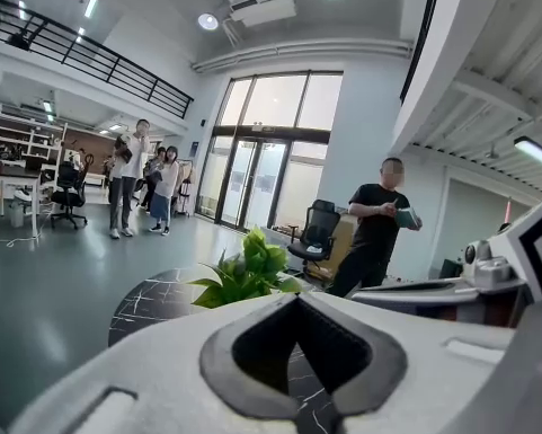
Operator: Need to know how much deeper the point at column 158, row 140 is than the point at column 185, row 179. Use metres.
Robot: Approximately 1.10 m.
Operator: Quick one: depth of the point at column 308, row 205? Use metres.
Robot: Approximately 3.67 m.
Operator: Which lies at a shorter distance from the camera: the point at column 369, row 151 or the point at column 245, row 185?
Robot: The point at column 369, row 151.
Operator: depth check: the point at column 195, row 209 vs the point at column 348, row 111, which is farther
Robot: The point at column 195, row 209.
